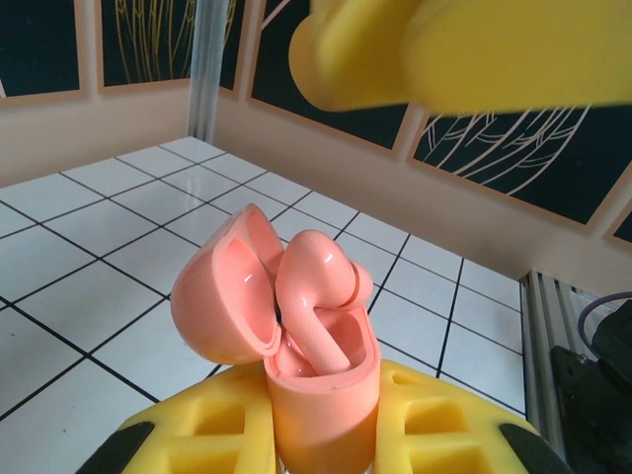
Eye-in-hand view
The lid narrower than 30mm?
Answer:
yep
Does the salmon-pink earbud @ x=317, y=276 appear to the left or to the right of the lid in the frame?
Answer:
right
